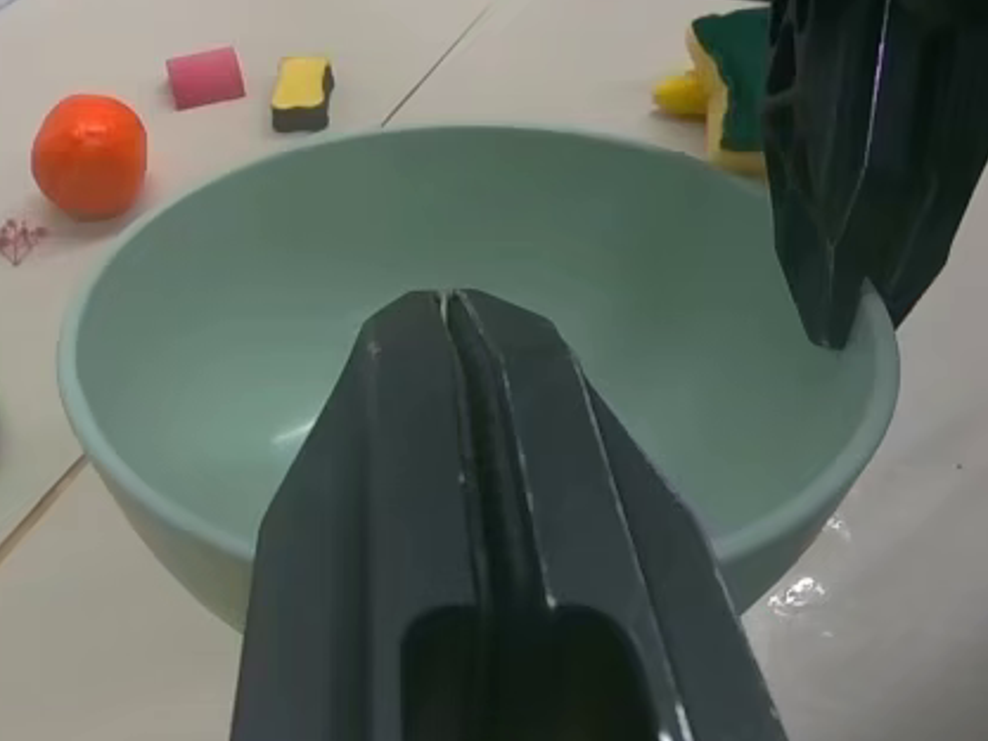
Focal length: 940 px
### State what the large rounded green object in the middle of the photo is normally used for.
Holding or mixing food

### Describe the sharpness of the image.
The image is slightly soft, with fine details looking smoothed over.

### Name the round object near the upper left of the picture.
An orange fruit

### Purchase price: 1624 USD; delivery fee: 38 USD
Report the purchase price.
1624 USD

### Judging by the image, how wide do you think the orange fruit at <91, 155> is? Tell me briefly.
roughly 6.0 cm

